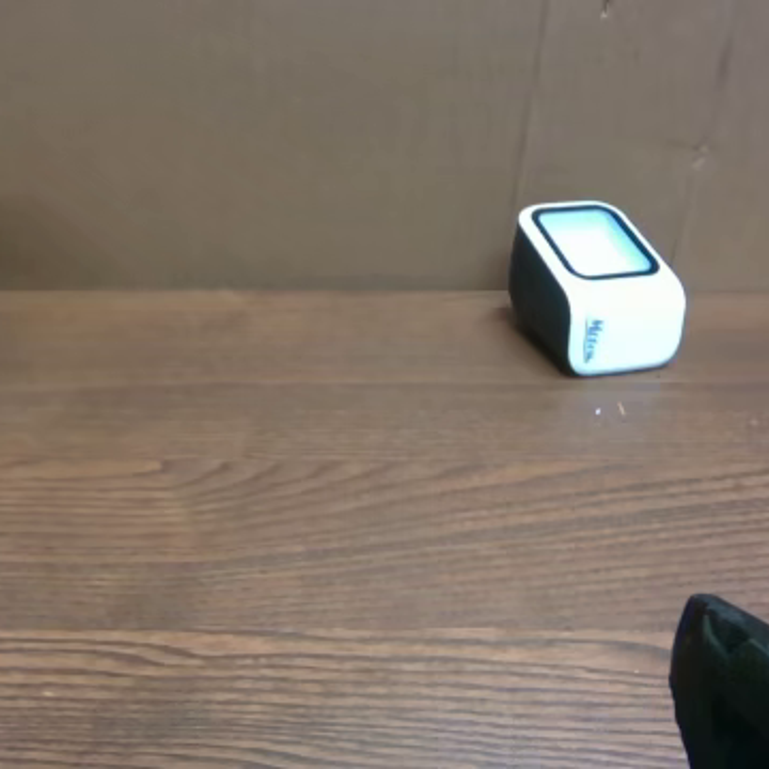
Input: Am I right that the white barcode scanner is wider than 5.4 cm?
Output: Yes
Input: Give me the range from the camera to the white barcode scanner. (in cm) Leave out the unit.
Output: 45.9
